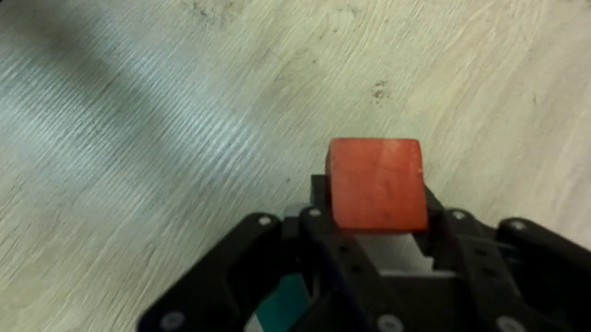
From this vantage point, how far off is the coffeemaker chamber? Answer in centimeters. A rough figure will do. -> not found
Point to a small orange-red cube, then give the depth in centimeters. -> x=378, y=184, 14 cm
